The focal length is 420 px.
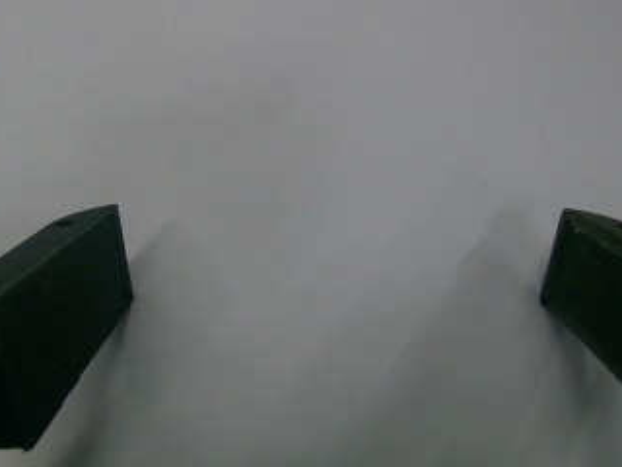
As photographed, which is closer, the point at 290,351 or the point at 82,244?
the point at 82,244

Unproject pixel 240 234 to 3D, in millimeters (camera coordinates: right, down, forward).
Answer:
(-17, 0, 101)

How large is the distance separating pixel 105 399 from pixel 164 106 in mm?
75

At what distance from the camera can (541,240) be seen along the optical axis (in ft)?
0.337

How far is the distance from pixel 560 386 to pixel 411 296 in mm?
36

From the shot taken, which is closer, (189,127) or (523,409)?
(523,409)

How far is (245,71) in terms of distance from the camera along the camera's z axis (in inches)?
4.79

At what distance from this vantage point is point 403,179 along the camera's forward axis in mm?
109

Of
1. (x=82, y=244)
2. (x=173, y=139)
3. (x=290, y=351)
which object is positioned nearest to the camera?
(x=82, y=244)

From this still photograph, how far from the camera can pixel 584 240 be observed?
7.4cm

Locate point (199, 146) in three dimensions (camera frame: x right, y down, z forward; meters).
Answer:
(-0.029, -0.023, 0.110)

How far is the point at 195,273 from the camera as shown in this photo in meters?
0.096

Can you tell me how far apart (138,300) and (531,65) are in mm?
129

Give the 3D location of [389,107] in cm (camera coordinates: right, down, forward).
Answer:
(2.2, -3.5, 11.8)

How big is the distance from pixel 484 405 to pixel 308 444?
3.7 centimetres

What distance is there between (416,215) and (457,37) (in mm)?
65

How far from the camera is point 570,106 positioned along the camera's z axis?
121 mm

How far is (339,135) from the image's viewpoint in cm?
11.4

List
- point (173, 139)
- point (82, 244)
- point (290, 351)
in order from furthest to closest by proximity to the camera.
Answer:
point (173, 139) → point (290, 351) → point (82, 244)

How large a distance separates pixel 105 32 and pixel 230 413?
4.53 inches

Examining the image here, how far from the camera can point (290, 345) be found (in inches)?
3.56

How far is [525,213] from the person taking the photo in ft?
0.347
